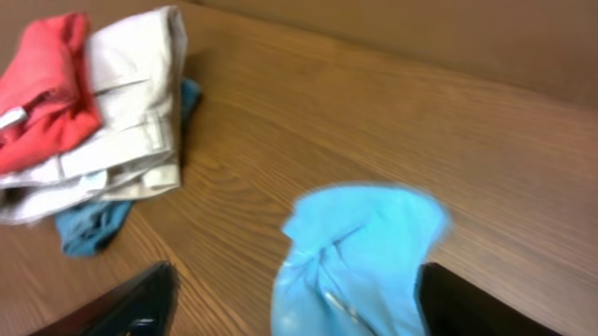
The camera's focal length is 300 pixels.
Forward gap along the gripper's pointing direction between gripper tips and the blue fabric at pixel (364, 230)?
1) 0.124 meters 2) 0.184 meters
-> 2) 0.184 meters
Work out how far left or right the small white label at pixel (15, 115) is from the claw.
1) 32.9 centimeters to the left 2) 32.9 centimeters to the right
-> 1) 32.9 centimeters to the left
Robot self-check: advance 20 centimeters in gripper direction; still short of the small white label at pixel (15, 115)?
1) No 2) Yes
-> 2) Yes
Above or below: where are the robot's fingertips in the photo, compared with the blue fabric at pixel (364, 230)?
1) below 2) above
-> 1) below
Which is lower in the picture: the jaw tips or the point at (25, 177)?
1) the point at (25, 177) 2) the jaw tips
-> 2) the jaw tips
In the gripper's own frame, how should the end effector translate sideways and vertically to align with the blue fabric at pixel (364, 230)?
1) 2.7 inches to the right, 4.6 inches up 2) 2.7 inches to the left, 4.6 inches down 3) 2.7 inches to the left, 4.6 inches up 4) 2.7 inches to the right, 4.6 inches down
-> 4) 2.7 inches to the right, 4.6 inches down
